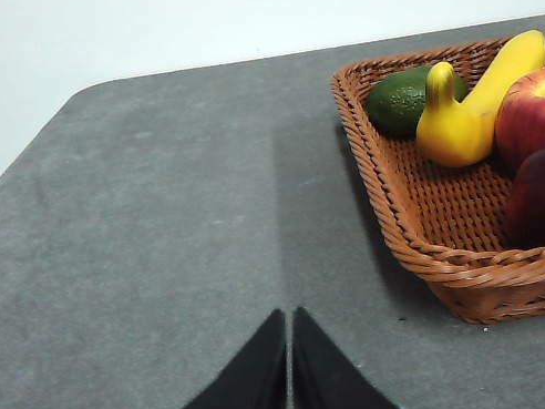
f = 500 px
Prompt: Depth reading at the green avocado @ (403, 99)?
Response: 40.3 centimetres.

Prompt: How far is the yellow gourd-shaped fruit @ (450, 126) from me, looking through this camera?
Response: 31.9 centimetres.

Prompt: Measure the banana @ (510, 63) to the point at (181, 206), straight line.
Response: 28.0 centimetres.

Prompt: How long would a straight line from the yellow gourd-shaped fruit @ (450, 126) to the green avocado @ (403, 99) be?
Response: 9.1 centimetres.

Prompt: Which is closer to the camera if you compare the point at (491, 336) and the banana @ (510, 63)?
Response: The point at (491, 336).

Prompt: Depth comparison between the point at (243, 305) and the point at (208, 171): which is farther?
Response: The point at (208, 171).

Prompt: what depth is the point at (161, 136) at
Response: 53.7 centimetres.

